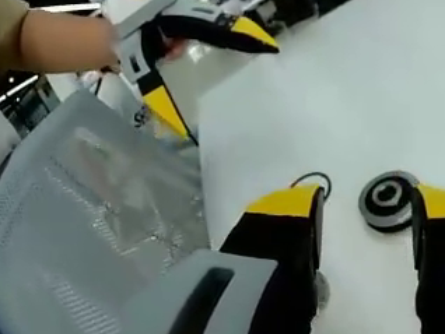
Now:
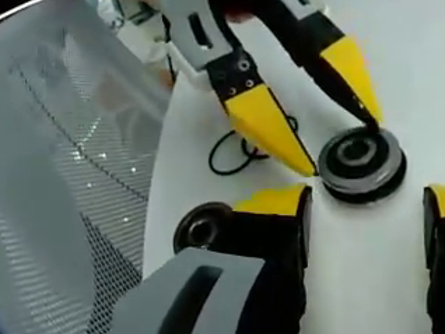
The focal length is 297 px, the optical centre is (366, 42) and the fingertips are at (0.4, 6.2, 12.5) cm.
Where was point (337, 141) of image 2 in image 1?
[371, 187]
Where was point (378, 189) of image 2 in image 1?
[406, 221]
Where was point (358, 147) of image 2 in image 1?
[388, 190]
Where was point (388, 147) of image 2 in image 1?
[410, 186]
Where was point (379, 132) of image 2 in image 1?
[401, 174]
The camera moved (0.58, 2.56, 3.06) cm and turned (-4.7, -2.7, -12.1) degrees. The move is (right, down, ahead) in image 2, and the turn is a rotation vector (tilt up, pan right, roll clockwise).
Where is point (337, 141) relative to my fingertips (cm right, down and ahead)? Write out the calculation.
Match in image 1: (371, 187)
Lens distortion: too large to triangulate
Estimated depth: about 14.7 cm
Right of the camera: about -1.5 cm
Down from the camera: about 5.2 cm
Offset = (right, down, depth) - fingertips = (-1.5, 5.2, 14.7) - (0.4, 6.2, 12.5) = (-1.9, -1.0, 2.2) cm
If I closed now, would that point be between the fingertips? no
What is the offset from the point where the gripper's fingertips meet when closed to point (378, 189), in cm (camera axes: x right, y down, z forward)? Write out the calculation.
Match in image 1: (406, 221)
Lens distortion: too large to triangulate
Estimated depth: about 12.2 cm
Right of the camera: about 0.5 cm
Down from the camera: about 6.7 cm
Offset = (right, down, depth) - fingertips = (0.5, 6.7, 12.2) - (0.4, 6.2, 12.5) = (0.1, 0.5, -0.3) cm
If I closed now, would that point be between the fingertips? yes
